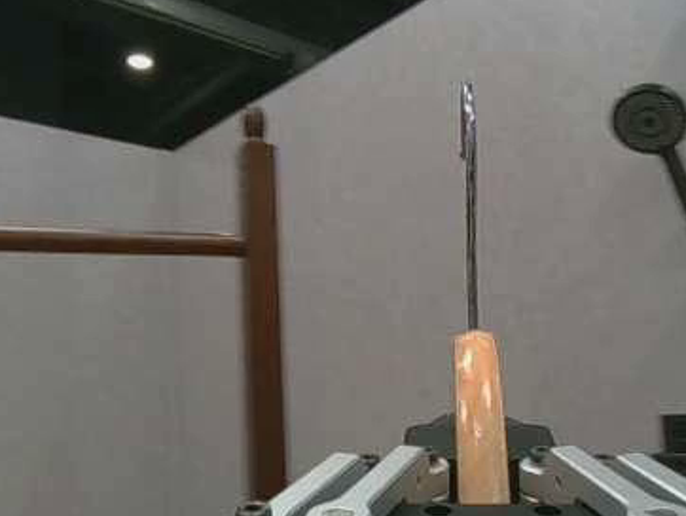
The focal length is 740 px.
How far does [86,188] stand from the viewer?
2.53 meters

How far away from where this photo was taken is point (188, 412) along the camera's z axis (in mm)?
2564

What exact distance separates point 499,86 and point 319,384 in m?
0.92

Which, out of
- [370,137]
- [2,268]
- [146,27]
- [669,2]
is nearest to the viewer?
[669,2]

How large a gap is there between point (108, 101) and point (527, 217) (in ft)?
15.47

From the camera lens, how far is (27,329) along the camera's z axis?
235.7 cm

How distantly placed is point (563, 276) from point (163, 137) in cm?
470.4

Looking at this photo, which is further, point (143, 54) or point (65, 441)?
point (143, 54)

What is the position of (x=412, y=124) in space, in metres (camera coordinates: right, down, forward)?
(0.169, -0.322, 1.788)

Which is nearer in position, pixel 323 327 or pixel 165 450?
pixel 323 327

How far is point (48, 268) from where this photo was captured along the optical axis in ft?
7.93

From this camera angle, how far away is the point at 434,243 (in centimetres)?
168.8

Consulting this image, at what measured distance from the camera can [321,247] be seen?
6.718 feet

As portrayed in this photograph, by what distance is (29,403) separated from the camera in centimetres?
233.3

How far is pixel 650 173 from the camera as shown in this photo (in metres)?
1.25

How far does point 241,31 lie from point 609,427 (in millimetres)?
3765

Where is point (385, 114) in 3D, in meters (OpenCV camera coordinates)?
(0.110, -0.360, 1.873)
